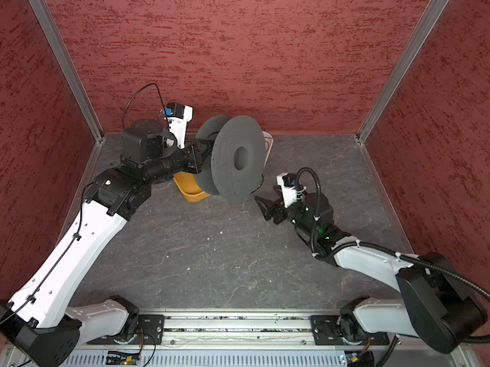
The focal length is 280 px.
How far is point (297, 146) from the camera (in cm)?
120.1
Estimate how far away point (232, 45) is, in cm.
94.0
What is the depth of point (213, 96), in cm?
111.3
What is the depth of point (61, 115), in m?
0.99
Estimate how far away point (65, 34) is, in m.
0.93
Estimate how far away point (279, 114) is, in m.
1.19
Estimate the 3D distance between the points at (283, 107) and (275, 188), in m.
0.43
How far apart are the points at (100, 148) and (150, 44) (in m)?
0.53
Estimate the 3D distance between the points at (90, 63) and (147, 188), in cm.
74.5
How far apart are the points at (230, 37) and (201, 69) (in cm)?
15.9
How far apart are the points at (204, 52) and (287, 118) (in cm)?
46.6
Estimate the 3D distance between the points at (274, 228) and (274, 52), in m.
0.61
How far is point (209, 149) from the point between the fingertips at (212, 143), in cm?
2.2
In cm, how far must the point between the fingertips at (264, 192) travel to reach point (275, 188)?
3.9
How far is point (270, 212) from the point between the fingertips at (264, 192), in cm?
9.8
